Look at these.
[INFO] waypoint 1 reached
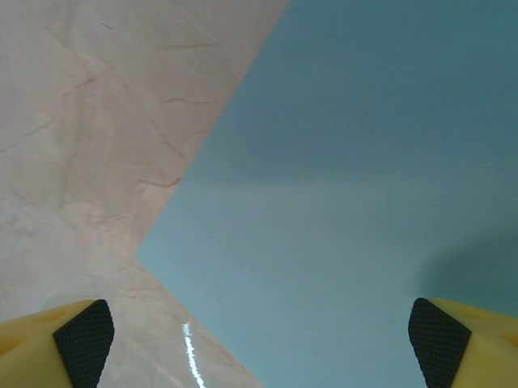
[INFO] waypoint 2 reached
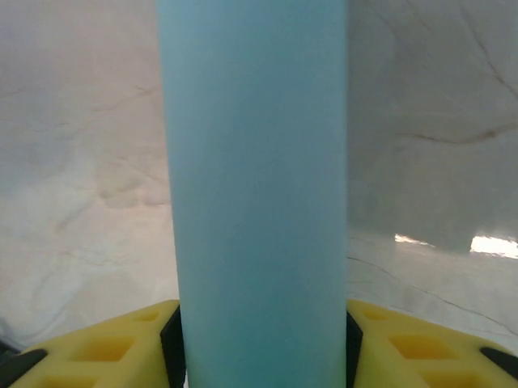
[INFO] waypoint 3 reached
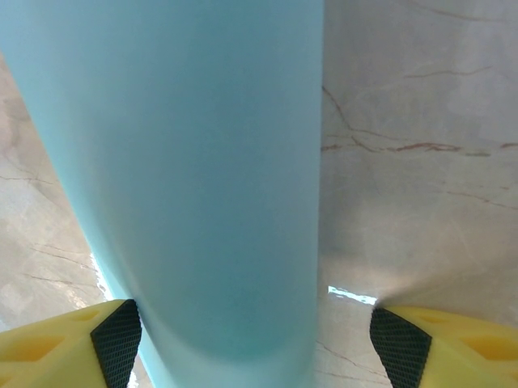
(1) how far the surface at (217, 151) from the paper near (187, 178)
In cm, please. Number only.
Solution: 1.1
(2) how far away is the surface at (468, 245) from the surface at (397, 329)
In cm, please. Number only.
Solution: 2.8
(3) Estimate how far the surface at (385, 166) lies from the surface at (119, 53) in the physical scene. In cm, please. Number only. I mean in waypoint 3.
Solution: 6.0
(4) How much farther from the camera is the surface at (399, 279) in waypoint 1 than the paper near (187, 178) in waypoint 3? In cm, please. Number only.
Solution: 2.6
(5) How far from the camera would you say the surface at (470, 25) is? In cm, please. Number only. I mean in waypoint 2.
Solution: 8.2
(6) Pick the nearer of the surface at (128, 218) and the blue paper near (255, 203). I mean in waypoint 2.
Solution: blue paper near (255, 203)
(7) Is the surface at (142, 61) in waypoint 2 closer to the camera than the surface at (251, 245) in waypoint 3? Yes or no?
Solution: No
